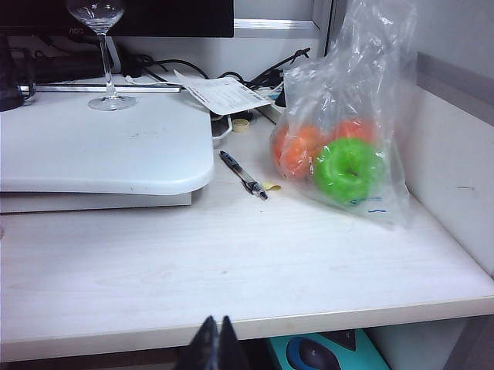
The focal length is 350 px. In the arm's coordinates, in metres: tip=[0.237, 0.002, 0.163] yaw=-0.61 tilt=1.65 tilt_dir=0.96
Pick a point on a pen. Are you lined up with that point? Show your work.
Pen: at (243, 176)
Going straight down, the gripper lands: below the image
Offset right in the image ≈ -0.005 m
Offset up in the image ≈ 0.370 m
Image right, in the arm's axes = (cos(yaw), sin(yaw)) = (cos(-0.61), sin(-0.61)) = (0.820, -0.573)
Image up, in the arm's axes = (-sin(yaw), cos(yaw)) = (0.573, 0.820)
Move = offset right * image right + offset up * image up = -0.005 * (0.820, -0.573) + 0.370 * (0.573, 0.820) = (0.208, 0.306) m
Target = tip + move = (0.237, 0.002) + (0.208, 0.306) = (0.445, 0.308) m
Distance to move = sqrt(0.208^2 + 0.306^2) = 0.370 m
Lined up (within 0.02 m)? 0.370 >= 0.02, so no
